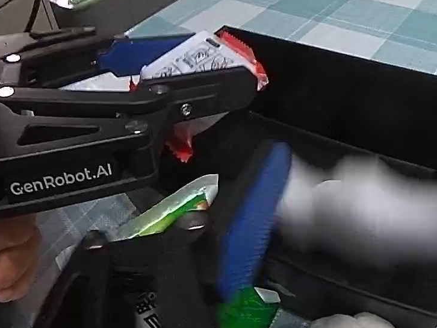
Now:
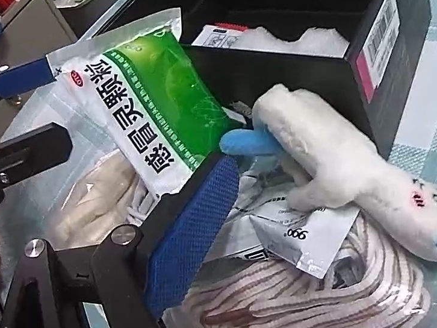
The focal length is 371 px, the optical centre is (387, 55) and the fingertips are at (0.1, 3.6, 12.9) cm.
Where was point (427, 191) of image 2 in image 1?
out of view
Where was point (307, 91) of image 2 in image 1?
[375, 318]
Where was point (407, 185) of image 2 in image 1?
out of view
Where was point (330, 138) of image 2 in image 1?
out of view
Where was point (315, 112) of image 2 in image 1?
out of view
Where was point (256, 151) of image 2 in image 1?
out of view
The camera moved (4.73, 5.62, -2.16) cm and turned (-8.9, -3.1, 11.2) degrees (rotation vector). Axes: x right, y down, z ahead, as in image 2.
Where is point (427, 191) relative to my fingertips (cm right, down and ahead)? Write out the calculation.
Match in image 1: out of view, so can't triangulate
Depth ~ 12.4 cm
Right of the camera ~ 1.4 cm
Down from the camera ~ 4.8 cm
From the fingertips = (right, down, depth) - fingertips = (1.4, 4.8, 12.4) - (0.1, 3.6, 12.9) = (1.3, 1.2, -0.5) cm
Is that point where the fingertips would close? yes
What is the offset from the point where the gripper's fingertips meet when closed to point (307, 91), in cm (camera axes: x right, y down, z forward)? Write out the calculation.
Match in image 1: (375, 318)
Lens distortion: too large to triangulate
Depth ~ 13.5 cm
Right of the camera = (x - centre x) * depth / focal length = (307 - 387) * 13.5 / 371 = -2.9 cm
Down from the camera = (y - centre y) * depth / focal length = (91 - 55) * 13.5 / 371 = 1.3 cm
From the fingertips = (right, down, depth) - fingertips = (-2.9, 1.3, 13.5) - (0.1, 3.6, 12.9) = (-3.0, -2.3, 0.6) cm
Is that point where the fingertips would close? no
